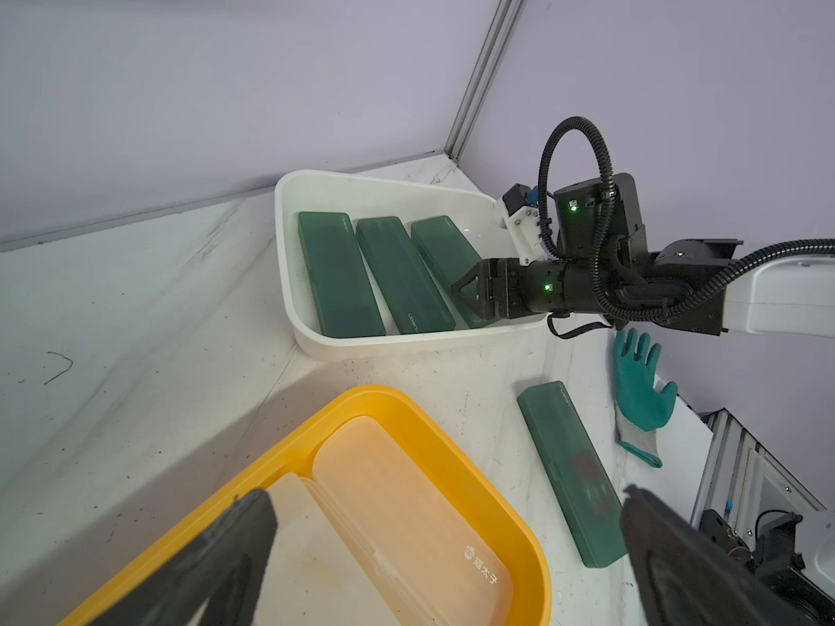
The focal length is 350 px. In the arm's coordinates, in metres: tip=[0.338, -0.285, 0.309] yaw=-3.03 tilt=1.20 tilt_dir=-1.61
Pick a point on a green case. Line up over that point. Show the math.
Green case: at (575, 472)
Spot straight below the gripper: (339, 587)
Offset right in the picture ≈ 0.261 m
Offset up in the picture ≈ 0.116 m
Picture right, in the arm's axes = (cos(yaw), sin(yaw)) = (cos(-3.03), sin(-3.03)) = (-0.994, -0.111)
Picture up, in the arm's axes = (-sin(yaw), cos(yaw)) = (0.111, -0.994)
Move = offset right × picture right + offset up × picture up = 0.261 × (-0.994, -0.111) + 0.116 × (0.111, -0.994) = (-0.247, -0.144) m
Target = tip + move = (0.338, -0.285) + (-0.247, -0.144) = (0.091, -0.429) m
Distance to move = √((-0.247)² + (-0.144)²) = 0.286 m
Lined up already (within 0.02 m)? 0.286 ≥ 0.02, so no
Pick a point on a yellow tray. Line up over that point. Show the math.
Yellow tray: at (380, 402)
Spot straight below the gripper: (339, 587)
Offset right in the picture ≈ 0.009 m
Offset up in the picture ≈ 0.137 m
Picture right, in the arm's axes = (cos(yaw), sin(yaw)) = (cos(-3.03), sin(-3.03)) = (-0.994, -0.111)
Picture up, in the arm's axes = (-sin(yaw), cos(yaw)) = (0.111, -0.994)
Move = offset right × picture right + offset up × picture up = 0.009 × (-0.994, -0.111) + 0.137 × (0.111, -0.994) = (0.006, -0.137) m
Target = tip + move = (0.338, -0.285) + (0.006, -0.137) = (0.344, -0.422) m
Distance to move = √(0.006² + (-0.137)²) = 0.137 m
Lined up already (within 0.02 m)? 0.137 ≥ 0.02, so no
